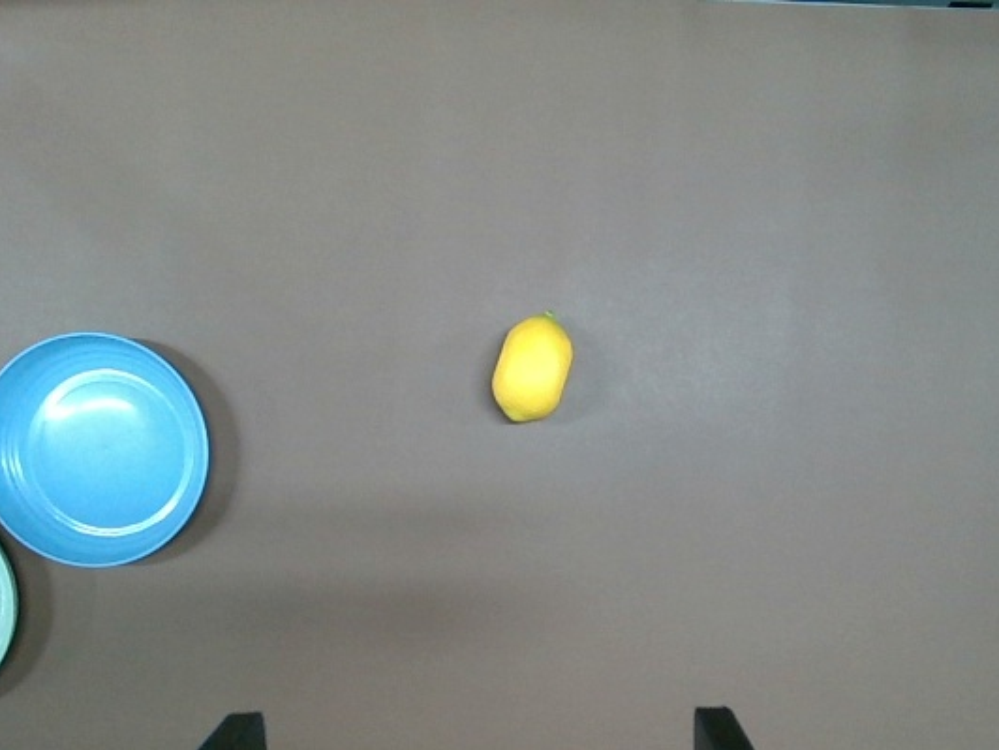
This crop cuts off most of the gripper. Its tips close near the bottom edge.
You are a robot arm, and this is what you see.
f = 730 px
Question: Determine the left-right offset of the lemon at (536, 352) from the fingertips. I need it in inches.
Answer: Roughly 0.7 inches to the right for the lemon at (536, 352).

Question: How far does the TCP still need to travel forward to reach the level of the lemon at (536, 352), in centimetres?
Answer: Close to 40.9 centimetres.

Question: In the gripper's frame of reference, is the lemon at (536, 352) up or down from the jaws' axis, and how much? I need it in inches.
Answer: The up/down offset of the lemon at (536, 352) from the tool axis, in the gripper frame, is 3.6 inches up.

